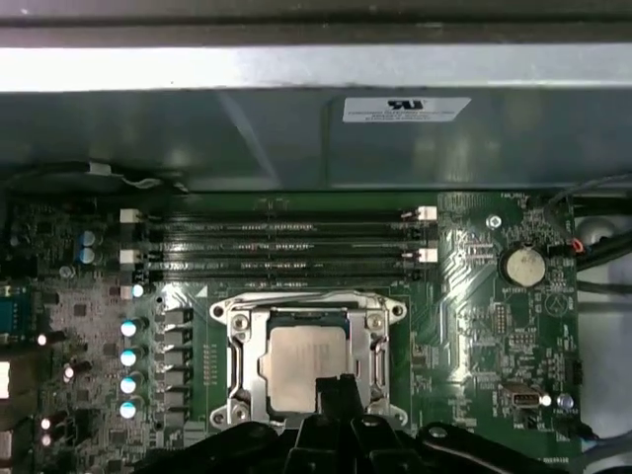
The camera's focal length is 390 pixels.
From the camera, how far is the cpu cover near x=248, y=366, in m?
Estimated at 0.199 m.
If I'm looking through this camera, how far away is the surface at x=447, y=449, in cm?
Its depth is about 10.2 cm.
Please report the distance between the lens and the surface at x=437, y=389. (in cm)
Depth: 20.4 cm.
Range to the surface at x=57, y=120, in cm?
It's roughly 11.4 cm from the lens.
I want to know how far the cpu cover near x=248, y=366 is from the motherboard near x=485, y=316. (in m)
About 0.126 m, straight-line.
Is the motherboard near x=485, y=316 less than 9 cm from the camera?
No.
